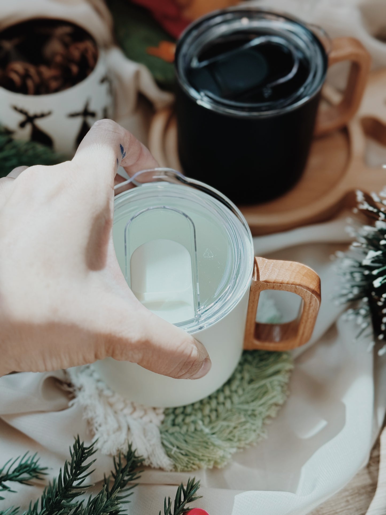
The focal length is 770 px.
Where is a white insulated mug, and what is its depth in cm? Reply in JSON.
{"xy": [198, 282], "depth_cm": 39.0}
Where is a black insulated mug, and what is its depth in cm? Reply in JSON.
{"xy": [257, 99], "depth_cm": 45.5}
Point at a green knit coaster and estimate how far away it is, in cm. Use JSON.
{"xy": [228, 413], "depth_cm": 44.7}
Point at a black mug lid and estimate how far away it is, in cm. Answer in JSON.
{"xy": [249, 62], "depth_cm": 46.3}
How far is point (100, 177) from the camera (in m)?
0.351
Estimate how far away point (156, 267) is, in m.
0.385
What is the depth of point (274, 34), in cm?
48.1
